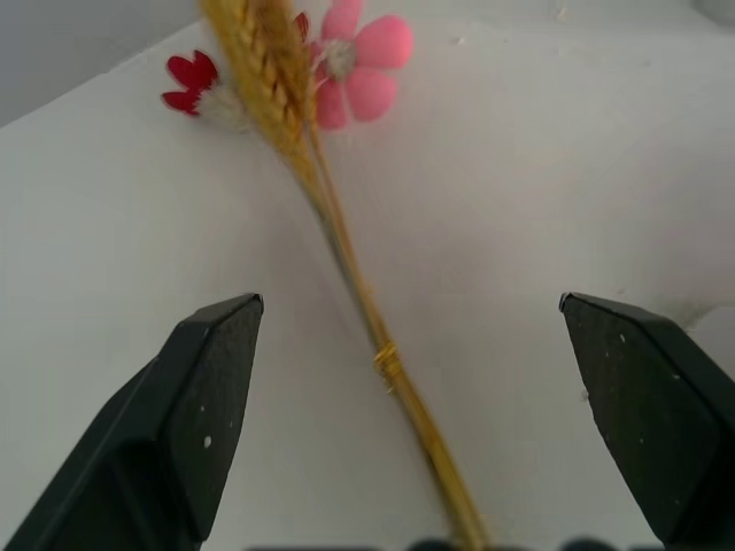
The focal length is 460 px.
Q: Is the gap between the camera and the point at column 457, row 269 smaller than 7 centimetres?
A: no
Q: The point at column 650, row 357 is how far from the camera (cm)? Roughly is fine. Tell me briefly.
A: 7 centimetres or so.
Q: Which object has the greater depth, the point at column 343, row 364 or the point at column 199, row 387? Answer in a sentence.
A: The point at column 343, row 364 lies farther out.
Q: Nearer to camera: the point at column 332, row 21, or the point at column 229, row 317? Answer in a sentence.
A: The point at column 229, row 317 sits closer.
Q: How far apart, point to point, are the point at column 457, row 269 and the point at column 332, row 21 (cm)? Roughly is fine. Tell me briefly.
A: approx 12 centimetres
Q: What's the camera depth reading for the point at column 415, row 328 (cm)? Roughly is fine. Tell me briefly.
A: Depth: 16 centimetres.
